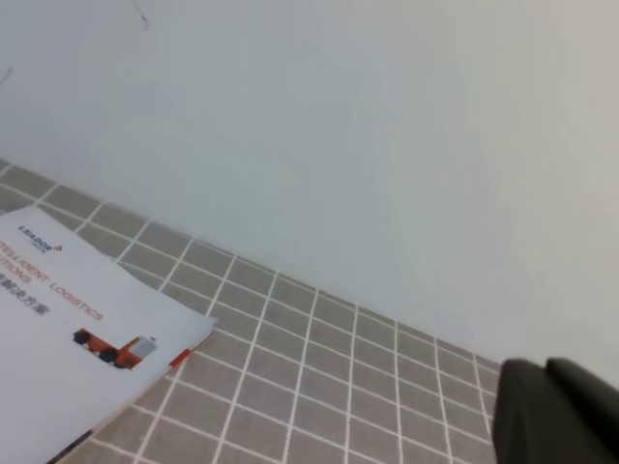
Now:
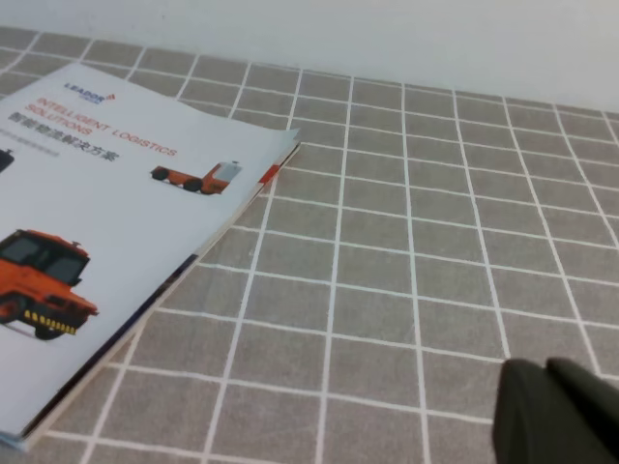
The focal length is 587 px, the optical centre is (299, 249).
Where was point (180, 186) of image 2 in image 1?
[96, 353]
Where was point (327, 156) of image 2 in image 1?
[235, 347]
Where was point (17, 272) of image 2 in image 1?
out of view
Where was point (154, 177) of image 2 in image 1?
[75, 339]
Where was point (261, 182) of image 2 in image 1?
[171, 364]
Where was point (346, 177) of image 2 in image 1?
[246, 373]
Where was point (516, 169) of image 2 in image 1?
[391, 396]
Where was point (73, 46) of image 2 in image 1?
[36, 187]
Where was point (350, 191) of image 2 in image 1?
[246, 389]
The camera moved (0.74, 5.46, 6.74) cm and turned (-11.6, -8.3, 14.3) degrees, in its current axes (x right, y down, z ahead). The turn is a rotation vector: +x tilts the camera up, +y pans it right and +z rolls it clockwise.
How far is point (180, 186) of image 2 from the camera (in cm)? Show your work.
Same point in image 1: (96, 353)
Lens distortion: small
Without the rotation = (96, 353) rotated by (11.6, 8.3, -14.3) degrees = (205, 266)
Shift in y = 266 - 186 = 80 px
Pixels from centre = 266 - 249 = 17 px
Depth = (focal length * move down - pixels from centre * move ahead) / shift = (587 * 5.46 - 17 * 6.74) / 80 = (3205.02 - 114.58) / 80 = 3090.44 / 80 = 38.6 cm
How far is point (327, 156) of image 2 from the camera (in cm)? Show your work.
Same point in image 1: (235, 347)
Lens distortion: small
Without the rotation = (235, 347) rotated by (11.6, 8.3, -14.3) degrees = (331, 230)
Shift in y = 230 - 156 = 74 px
Pixels from centre = 230 - 249 = -19 px
Depth = (focal length * move down - pixels from centre * move ahead) / shift = (587 * 5.46 - (-19) * 6.74) / 74 = (3205.02 - (-128.06)) / 74 = 3333.08 / 74 = 45.0 cm
